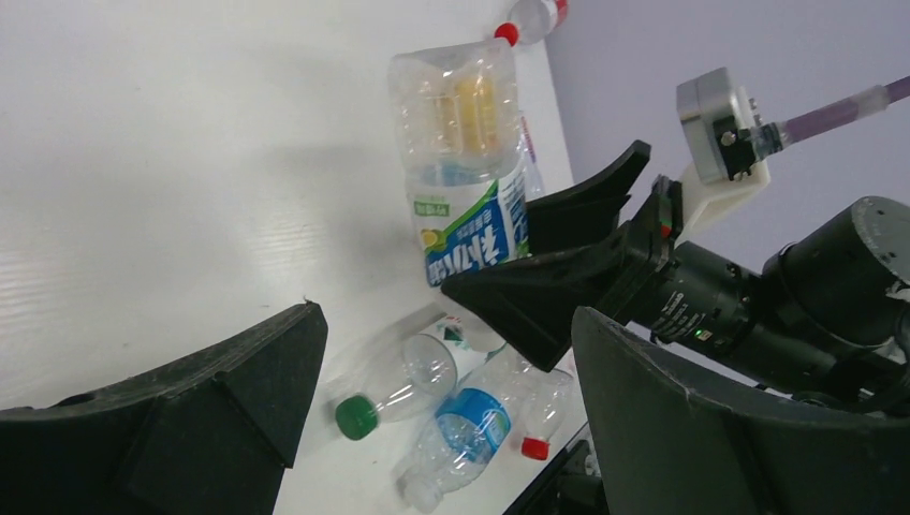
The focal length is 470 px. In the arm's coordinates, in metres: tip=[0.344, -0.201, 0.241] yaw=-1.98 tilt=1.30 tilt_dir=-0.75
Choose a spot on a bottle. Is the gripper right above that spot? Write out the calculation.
Bottle: pixel (412, 376)
Spot straight below the gripper: (177, 345)
Error right in the image ≈ 0.177 m
Error up in the image ≈ -0.017 m
Image right, in the arm's axes = (cos(yaw), sin(yaw)) = (cos(-1.98), sin(-1.98)) = (-0.398, -0.917)
Image up, in the arm's axes = (-sin(yaw), cos(yaw)) = (0.917, -0.398)
Move = error right × image right + error up × image up = 0.177 × (-0.398, -0.917) + (-0.017) × (0.917, -0.398) = (-0.086, -0.156) m
Target = tip + move = (0.344, -0.201) + (-0.086, -0.156) = (0.258, -0.357) m
Distance to move = √((-0.086)² + (-0.156)²) = 0.178 m
Lined up (within 0.02 m)? 0.178 ≥ 0.02, so no
